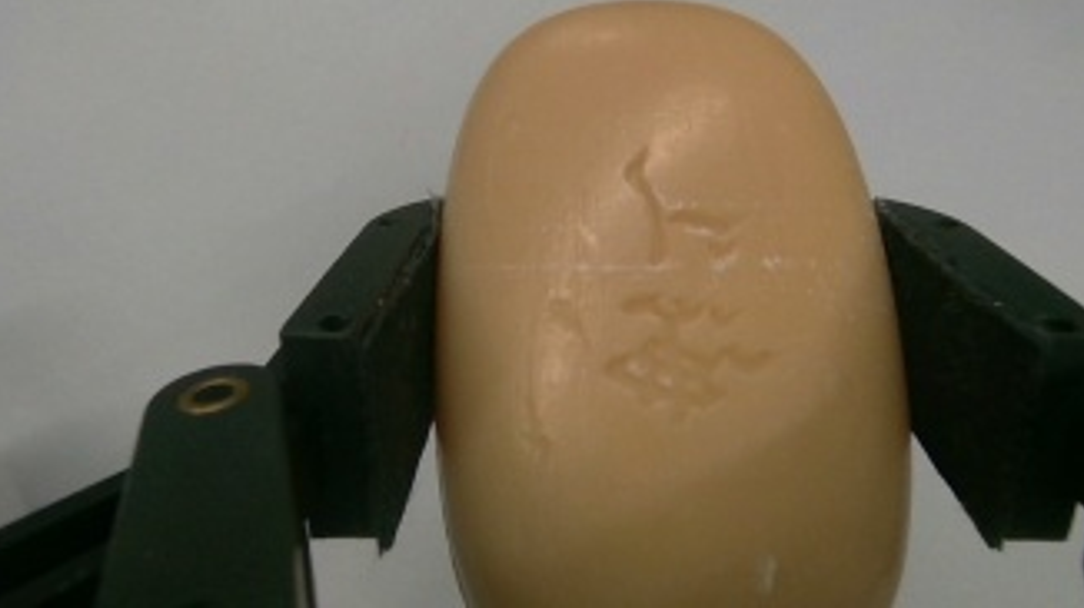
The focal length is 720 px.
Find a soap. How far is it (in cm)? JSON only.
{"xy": [673, 430], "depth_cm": 7.2}
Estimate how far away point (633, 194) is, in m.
0.081
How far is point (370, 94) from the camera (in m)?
0.251
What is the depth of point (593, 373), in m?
0.075
